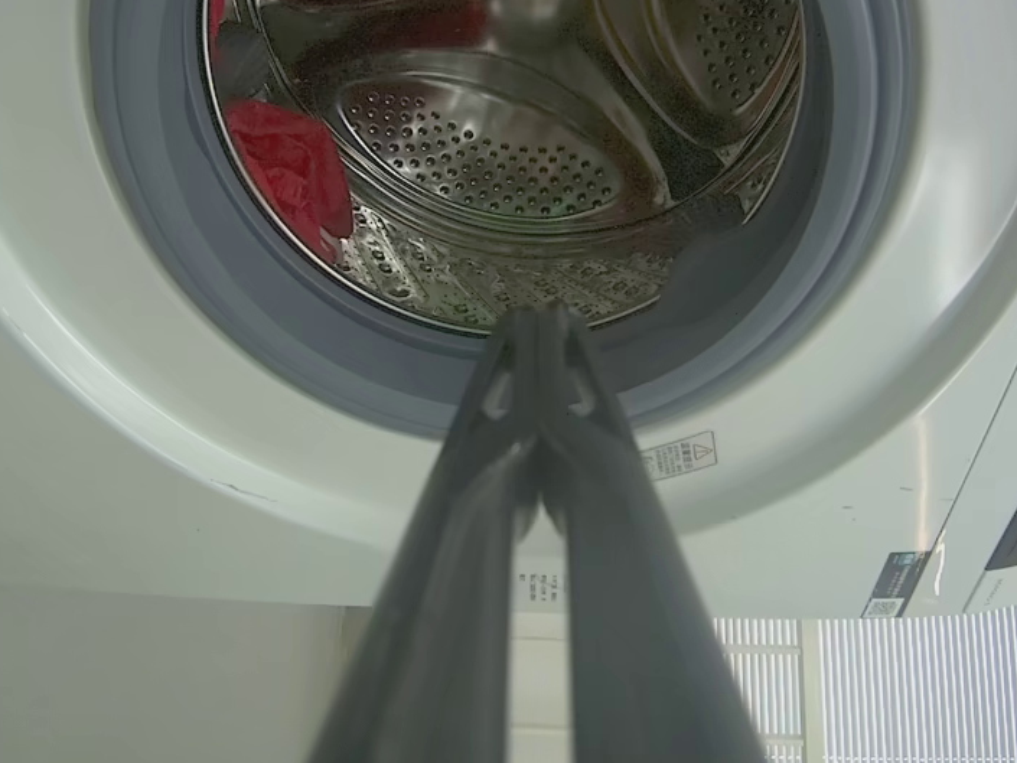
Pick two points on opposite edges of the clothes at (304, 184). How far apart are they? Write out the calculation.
True size ≈ 12.7 cm
Opposite edges: (263, 102), (338, 251)
Size in the image = √((338 - 263)² + (251 - 102)²) = 167 px
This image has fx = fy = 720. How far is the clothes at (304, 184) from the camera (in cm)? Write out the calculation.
Depth = focal length · true size / size in the image = 720 · 12.7 / 167 = 54.8 cm
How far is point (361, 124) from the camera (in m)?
0.718
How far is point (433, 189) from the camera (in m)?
0.742
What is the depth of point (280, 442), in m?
0.404
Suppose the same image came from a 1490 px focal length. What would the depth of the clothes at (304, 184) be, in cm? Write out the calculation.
Depth = focal length · true size / size in the image = 1490 · 12.7 / 167 = 113.3 cm
